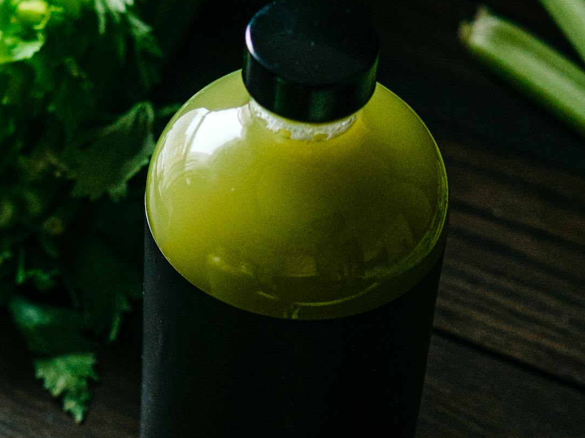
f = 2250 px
Query: Between the celery leaves cluster near [16, 147] and the black bottle cap, what's closest to the camera?
Result: black bottle cap
Query: how far the black bottle cap near [311, 58] from the glass bottle near [288, 300]
Answer in centimetres. Just the number.
Result: 5.9
